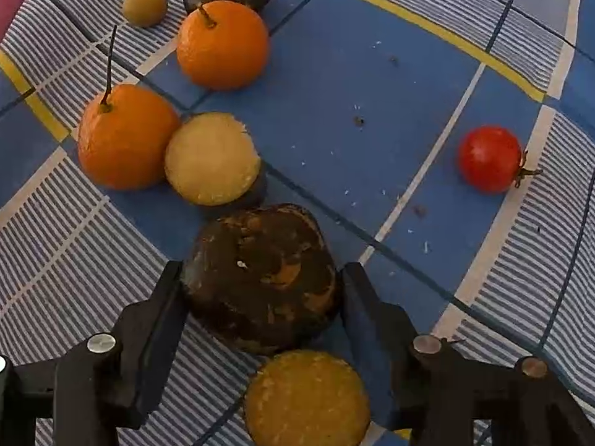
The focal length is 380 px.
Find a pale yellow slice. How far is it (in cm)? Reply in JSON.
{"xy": [210, 157], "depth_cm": 12.5}
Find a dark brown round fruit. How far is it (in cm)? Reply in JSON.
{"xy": [258, 274], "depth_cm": 10.3}
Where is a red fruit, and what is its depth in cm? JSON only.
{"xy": [492, 157], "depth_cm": 12.0}
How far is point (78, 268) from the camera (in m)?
0.14
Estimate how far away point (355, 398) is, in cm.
8.5
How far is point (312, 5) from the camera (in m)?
0.18
